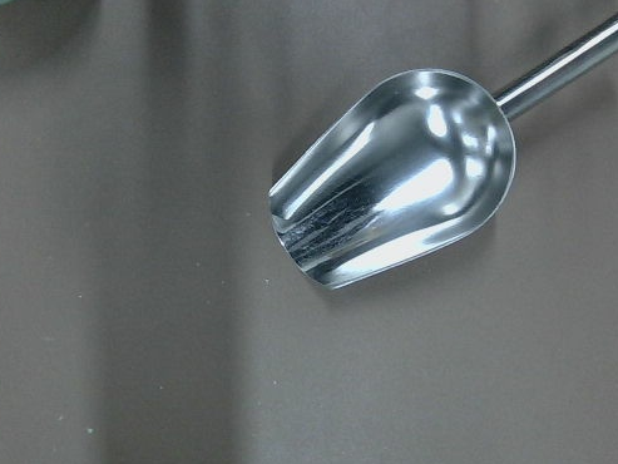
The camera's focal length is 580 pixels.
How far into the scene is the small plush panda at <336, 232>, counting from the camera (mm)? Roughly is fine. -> I can't see the small plush panda here.
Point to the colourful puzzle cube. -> I don't see a colourful puzzle cube.
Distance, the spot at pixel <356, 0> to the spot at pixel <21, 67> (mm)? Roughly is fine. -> Straight line: 209 mm.
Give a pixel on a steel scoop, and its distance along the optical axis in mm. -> <399, 176>, 332 mm
